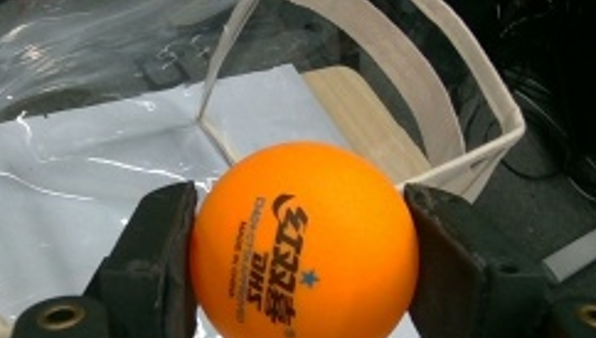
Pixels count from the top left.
Give me the depth of the orange ping-pong ball at (301, 255).
A. 6.7 centimeters B. 13.8 centimeters
A
Estimate the distance between the camera and pixel (277, 104).
A. 50.4 centimeters B. 28.8 centimeters
A
Now find how far pixel (543, 196) is from the orange ping-pong ball at (301, 255).
A. 535.4 centimeters B. 948.8 centimeters C. 302.1 centimeters D. 170.5 centimeters
D
